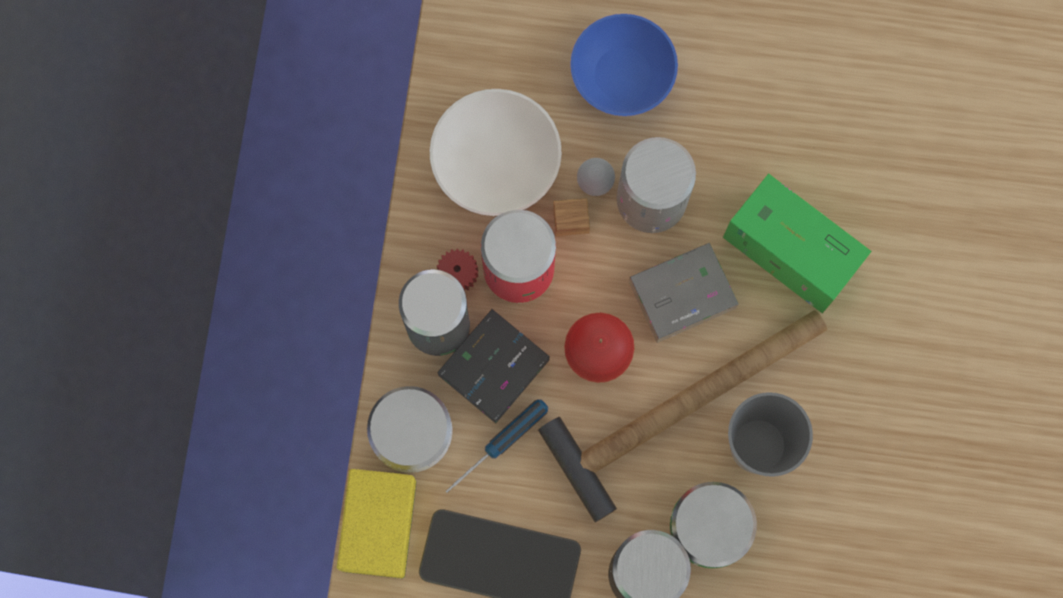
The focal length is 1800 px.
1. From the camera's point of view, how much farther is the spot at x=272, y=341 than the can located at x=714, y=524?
Approx. 103 cm
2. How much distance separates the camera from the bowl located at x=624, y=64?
Approx. 192 cm
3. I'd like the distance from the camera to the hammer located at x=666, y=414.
Approx. 182 cm
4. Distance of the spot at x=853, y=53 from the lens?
Approx. 193 cm
